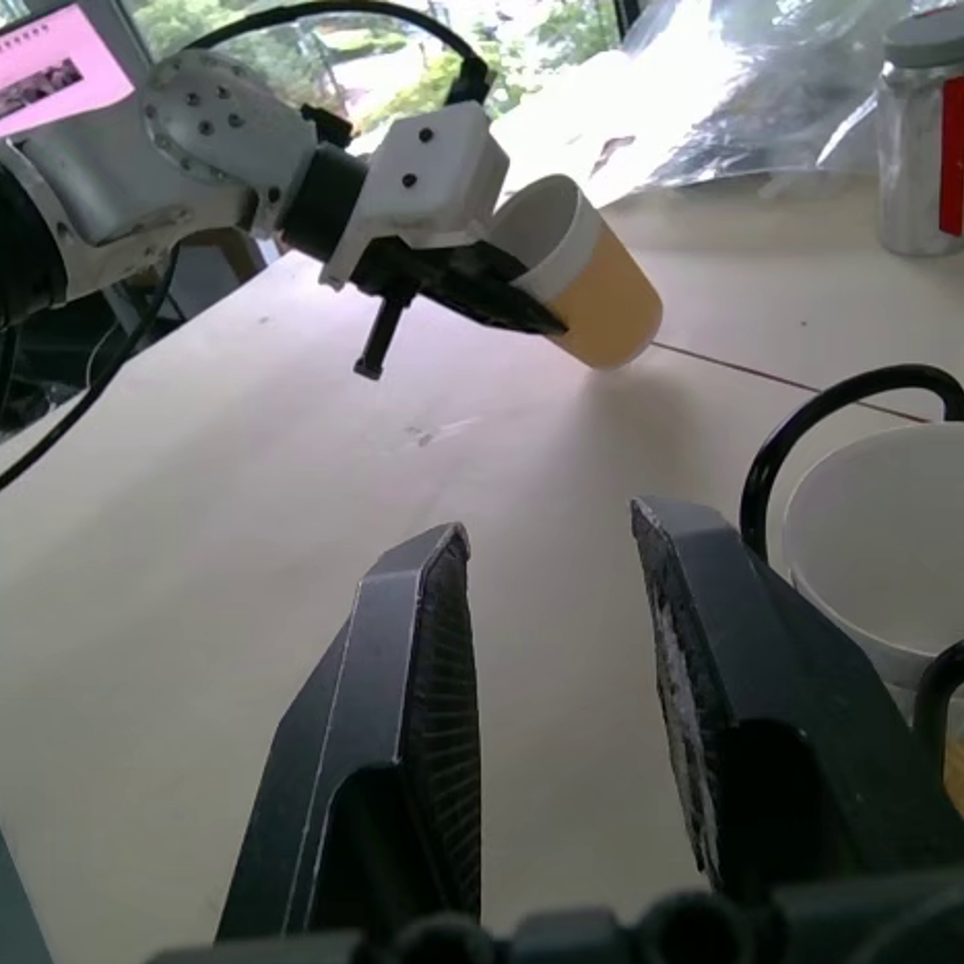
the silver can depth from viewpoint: 39.4 cm
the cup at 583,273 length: 10.5 cm
